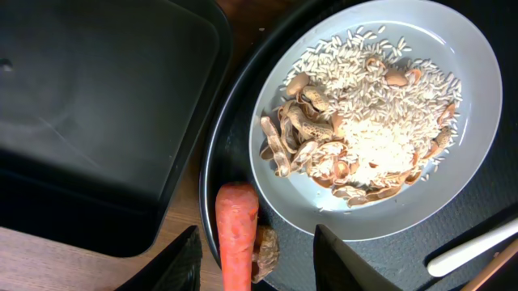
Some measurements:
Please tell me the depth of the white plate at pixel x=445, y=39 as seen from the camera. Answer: It's 7.1 in away.
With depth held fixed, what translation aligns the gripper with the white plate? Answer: Correction is 5.1 in to the right and 2.3 in up.
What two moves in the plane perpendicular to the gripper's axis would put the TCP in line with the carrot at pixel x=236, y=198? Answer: The alignment correction needed for the carrot at pixel x=236, y=198 in the end effector's frame is 0.6 in to the left and 1.9 in down.
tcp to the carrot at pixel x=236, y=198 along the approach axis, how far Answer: About 3.4 in.
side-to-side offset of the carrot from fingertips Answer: 0.6 in to the left to line up with the carrot.
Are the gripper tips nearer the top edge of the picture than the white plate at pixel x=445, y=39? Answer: No.
